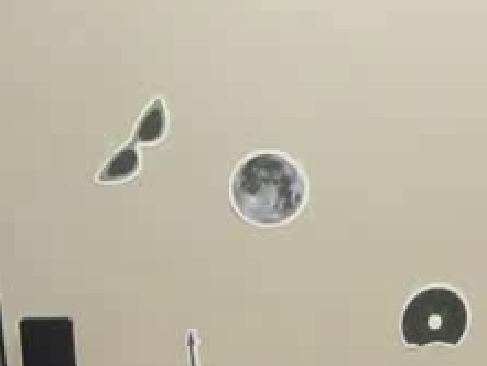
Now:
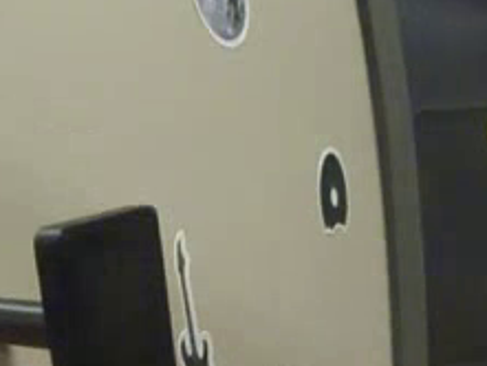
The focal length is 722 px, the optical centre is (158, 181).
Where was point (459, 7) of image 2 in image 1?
hidden
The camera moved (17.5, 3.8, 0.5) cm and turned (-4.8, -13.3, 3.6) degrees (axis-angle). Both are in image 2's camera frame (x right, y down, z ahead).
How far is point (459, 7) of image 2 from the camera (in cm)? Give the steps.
In image 1: hidden, so can't triangulate
Depth ≈ 83.6 cm
